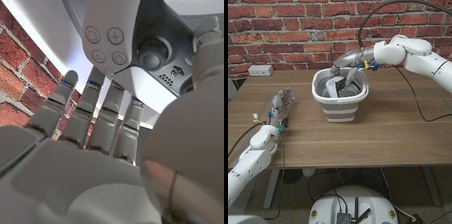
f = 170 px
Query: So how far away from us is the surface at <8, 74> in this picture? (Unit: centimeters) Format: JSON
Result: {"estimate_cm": 47.7}
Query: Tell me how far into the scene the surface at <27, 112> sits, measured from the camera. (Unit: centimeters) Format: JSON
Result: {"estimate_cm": 55.7}
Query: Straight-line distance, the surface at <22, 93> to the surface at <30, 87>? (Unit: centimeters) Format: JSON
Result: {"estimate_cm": 3.0}
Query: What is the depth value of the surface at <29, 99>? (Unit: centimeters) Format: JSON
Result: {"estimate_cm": 55.4}
